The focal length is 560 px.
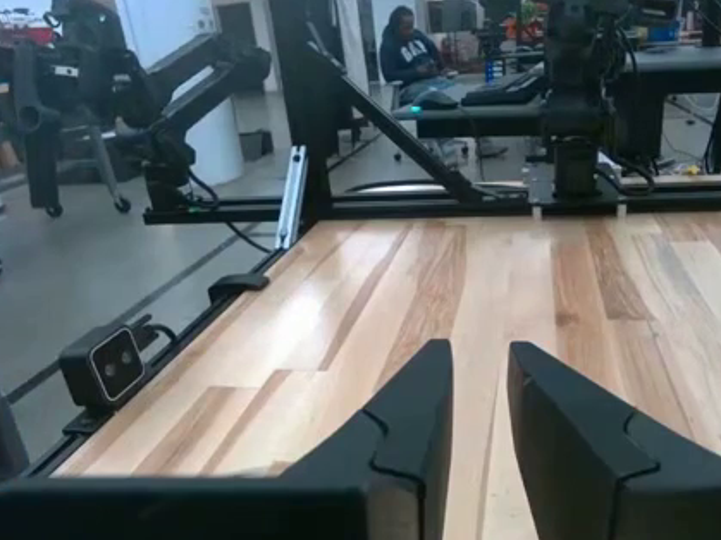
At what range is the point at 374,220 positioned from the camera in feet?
2.17

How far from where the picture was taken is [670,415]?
32.5 centimetres

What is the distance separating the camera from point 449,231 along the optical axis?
0.62 meters

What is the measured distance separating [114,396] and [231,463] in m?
0.14

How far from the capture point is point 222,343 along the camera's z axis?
0.44m

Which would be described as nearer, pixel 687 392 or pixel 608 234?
pixel 687 392

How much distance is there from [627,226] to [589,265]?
12.8 centimetres

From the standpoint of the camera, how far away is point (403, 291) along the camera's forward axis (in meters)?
0.49

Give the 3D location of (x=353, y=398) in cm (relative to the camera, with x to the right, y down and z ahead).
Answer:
(-0.3, 8.4, 36.9)

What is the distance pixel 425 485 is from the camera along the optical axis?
6.1 centimetres

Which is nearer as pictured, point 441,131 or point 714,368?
point 714,368

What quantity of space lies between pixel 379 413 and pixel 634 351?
371 millimetres

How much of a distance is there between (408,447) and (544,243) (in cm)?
54.4

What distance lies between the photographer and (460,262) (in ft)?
1.77

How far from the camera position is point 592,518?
0.207 ft

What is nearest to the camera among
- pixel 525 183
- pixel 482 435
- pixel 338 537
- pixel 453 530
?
pixel 338 537

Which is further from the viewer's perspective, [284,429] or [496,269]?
[496,269]

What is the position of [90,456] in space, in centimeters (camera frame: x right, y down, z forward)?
(-15.6, 10.9, 34.4)

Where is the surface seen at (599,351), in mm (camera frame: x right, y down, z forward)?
(175, 60, 389)

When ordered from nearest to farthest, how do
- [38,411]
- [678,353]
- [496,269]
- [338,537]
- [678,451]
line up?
[338,537] < [678,451] < [678,353] < [496,269] < [38,411]

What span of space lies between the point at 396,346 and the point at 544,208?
328 millimetres

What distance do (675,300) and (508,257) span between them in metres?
0.16

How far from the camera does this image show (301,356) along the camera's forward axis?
41.2 centimetres
